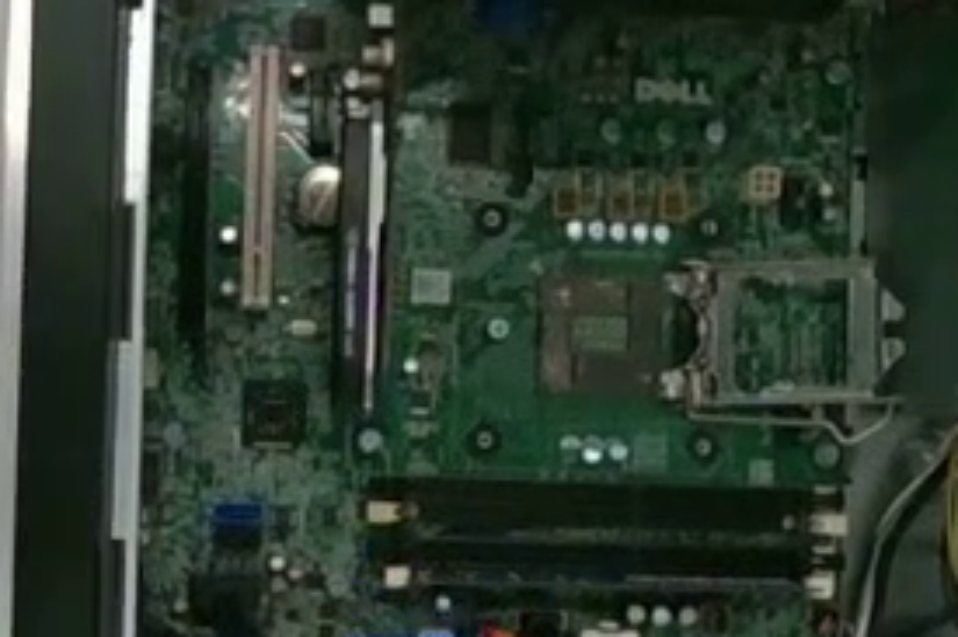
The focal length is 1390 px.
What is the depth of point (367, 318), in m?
0.399
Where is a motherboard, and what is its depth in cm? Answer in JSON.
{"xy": [517, 332], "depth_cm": 47.2}
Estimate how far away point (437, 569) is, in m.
0.456
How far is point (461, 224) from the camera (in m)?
0.471
